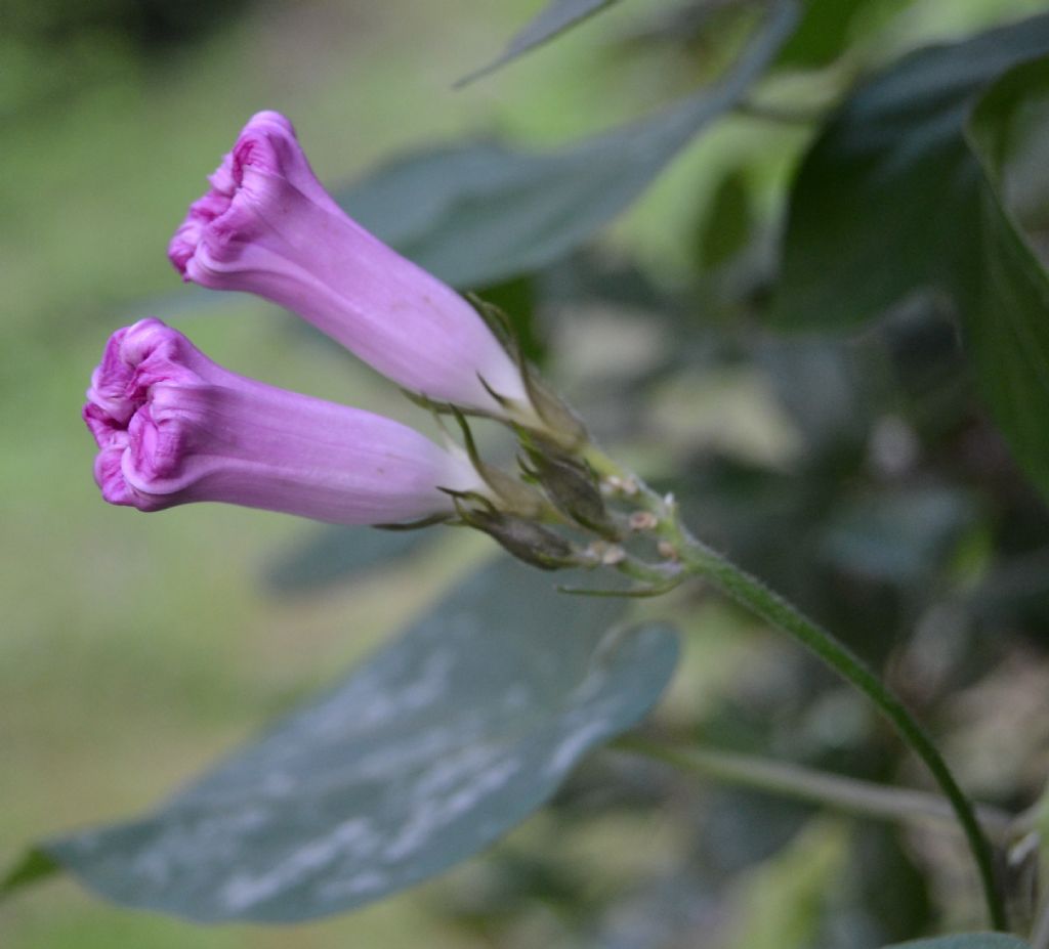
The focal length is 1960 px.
Q1. How much distance separates the camera from pixel 835,246?
1: 261 mm 2: 69 mm 3: 134 mm 4: 509 mm
A1. 1

Q2. Quick one: depth of the small bud at 521,536?
1: 106 mm 2: 217 mm 3: 442 mm
A2. 2

Q3. The flower stalk closer than 300 mm to the lens?
1: No 2: Yes
A3. 2

Q4. what is distance of pixel 276,813 to the camera
1: 57 mm 2: 125 mm 3: 272 mm 4: 26 mm
A4. 3

